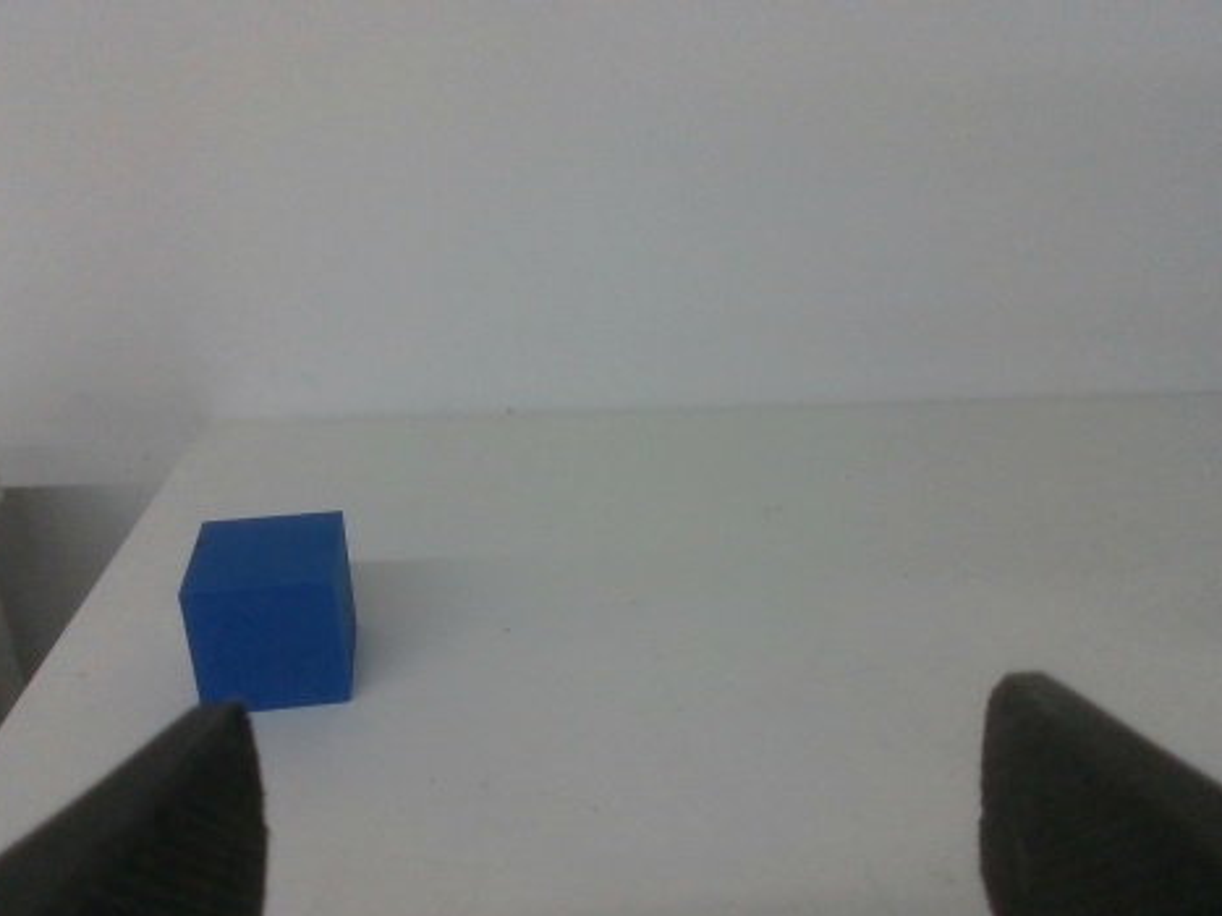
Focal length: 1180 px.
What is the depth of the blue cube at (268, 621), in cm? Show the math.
Physical size: about 6.7 cm
Opposite edges: (260, 520), (276, 708)
Size in the image = sqrt((276 - 260)^2 + (708 - 520)^2) = 189 px
Depth = focal length * physical size / size in the image = 1180 * 6.7 / 189 = 41.8 cm
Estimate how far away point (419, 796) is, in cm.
38.2
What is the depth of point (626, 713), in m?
0.415
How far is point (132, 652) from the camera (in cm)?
46.5
